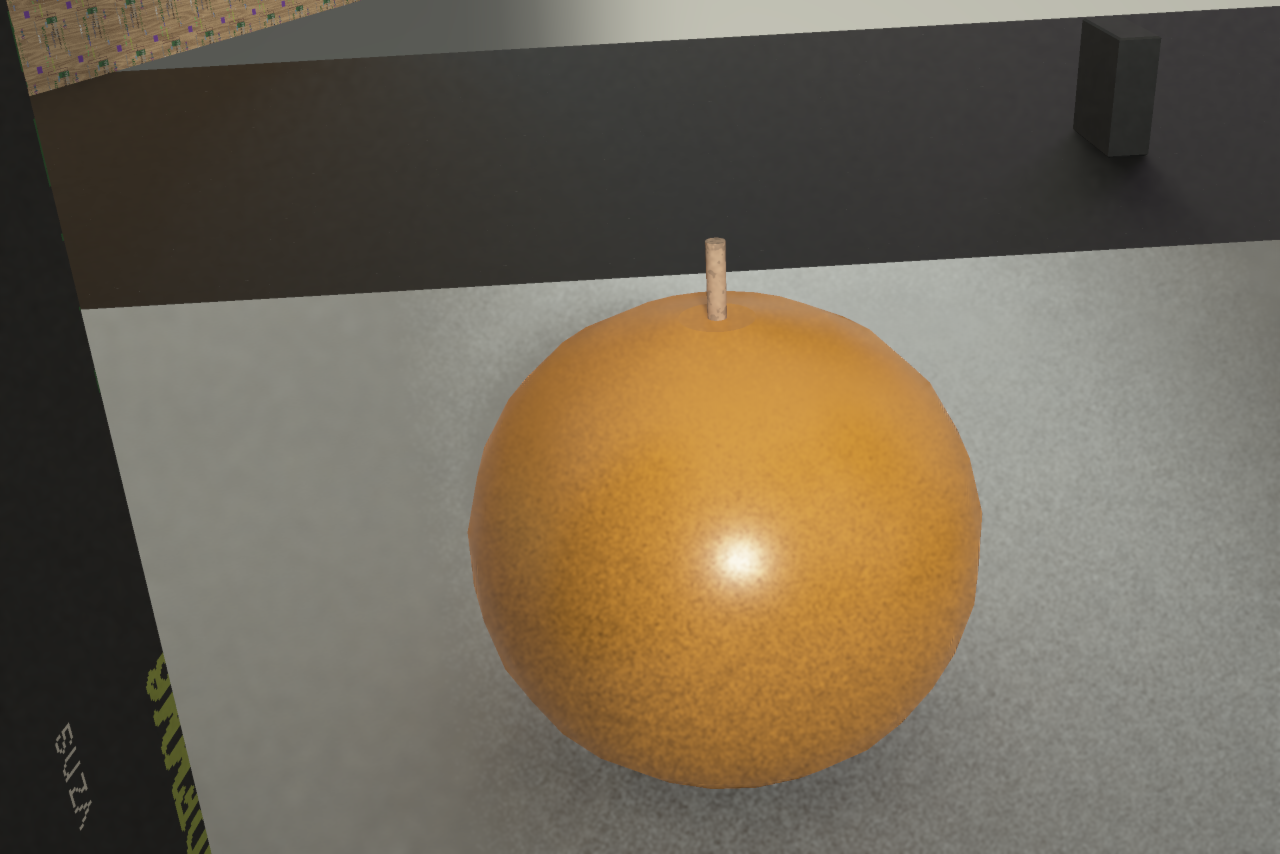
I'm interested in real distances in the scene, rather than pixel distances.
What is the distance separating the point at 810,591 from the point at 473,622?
0.088m

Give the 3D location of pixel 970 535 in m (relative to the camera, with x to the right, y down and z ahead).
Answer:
(0.041, 0.014, 0.176)

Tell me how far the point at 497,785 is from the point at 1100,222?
2.542 m

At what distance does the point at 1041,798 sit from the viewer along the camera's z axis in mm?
188

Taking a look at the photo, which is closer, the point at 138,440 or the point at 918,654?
the point at 918,654

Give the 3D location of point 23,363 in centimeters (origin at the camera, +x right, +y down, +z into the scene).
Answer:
(-5.3, -0.5, 12.0)

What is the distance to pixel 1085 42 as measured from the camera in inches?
118.38

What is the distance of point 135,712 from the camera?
5.50 inches

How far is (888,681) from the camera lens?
0.551ft

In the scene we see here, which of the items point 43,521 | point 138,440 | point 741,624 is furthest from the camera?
point 138,440

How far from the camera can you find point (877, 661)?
166 millimetres

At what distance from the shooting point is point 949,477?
0.173m

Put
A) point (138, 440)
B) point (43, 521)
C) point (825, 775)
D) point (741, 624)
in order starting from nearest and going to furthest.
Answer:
point (43, 521) → point (741, 624) → point (825, 775) → point (138, 440)

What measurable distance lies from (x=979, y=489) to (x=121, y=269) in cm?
254.9

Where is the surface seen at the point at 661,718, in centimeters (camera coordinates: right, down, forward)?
(0.3, 3.4, 16.6)

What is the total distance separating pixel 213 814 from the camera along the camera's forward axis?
0.193m

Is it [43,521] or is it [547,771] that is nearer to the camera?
[43,521]

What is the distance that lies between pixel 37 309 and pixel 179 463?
0.575 feet

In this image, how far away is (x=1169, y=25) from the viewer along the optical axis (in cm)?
410.4

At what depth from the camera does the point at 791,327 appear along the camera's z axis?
177 millimetres

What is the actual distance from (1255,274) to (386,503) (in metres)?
0.229

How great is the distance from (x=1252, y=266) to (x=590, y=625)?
265 mm

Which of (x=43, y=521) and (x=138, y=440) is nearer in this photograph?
(x=43, y=521)
